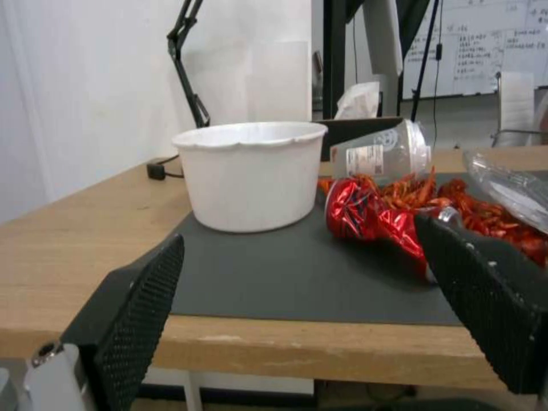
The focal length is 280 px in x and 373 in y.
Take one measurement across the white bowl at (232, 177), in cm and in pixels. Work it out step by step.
Actual size ≈ 17.7 cm
Opposite edges: (185, 180), (317, 174)
Apparent size = √((317 - 185)² + (180 - 174)²) = 132 px
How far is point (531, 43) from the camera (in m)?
2.176
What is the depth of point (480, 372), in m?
0.176
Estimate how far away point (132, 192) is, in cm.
56.2
